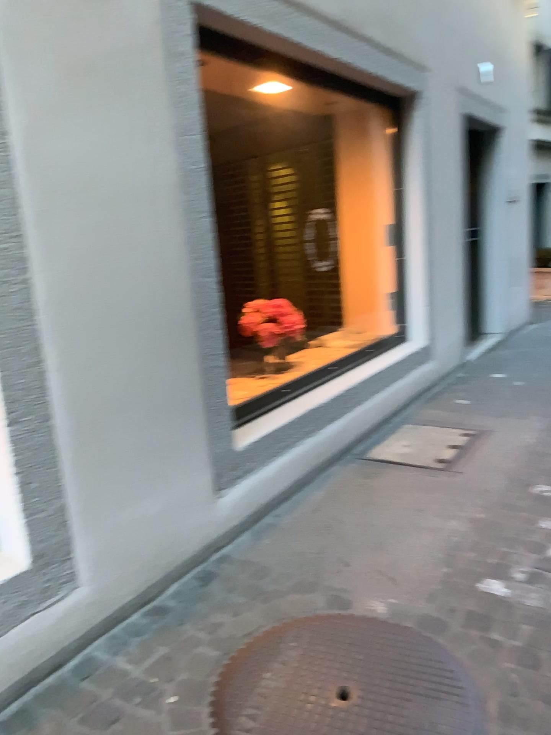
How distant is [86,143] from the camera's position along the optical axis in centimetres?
182

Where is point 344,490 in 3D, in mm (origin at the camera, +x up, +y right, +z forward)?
(-626, 334, 2920)

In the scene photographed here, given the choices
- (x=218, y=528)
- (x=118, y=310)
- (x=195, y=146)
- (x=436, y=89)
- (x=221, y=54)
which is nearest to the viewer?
(x=118, y=310)

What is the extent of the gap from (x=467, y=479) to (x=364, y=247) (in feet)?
6.90

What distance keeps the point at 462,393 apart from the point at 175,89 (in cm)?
311

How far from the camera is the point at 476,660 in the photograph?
5.70 ft

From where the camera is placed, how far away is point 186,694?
167cm

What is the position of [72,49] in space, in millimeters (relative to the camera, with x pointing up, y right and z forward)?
(891, -581, 1759)

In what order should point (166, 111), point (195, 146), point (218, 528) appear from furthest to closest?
1. point (218, 528)
2. point (195, 146)
3. point (166, 111)

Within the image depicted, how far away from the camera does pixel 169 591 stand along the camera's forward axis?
215 cm

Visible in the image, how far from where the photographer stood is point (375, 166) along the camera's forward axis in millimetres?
4367

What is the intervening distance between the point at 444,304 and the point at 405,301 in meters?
0.53

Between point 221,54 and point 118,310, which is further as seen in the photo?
point 221,54

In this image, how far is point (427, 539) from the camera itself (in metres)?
2.41

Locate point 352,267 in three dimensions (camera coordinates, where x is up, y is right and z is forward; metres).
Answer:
(0.69, 0.58, 4.55)

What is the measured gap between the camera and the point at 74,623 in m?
1.85

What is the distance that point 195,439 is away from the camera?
2.31 meters

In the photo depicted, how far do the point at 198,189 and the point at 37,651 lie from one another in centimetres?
159

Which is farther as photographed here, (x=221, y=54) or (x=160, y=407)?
(x=221, y=54)

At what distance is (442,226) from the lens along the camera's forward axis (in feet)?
15.0

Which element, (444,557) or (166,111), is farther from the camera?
(444,557)

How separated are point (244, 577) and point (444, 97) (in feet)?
12.0

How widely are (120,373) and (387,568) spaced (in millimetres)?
1183
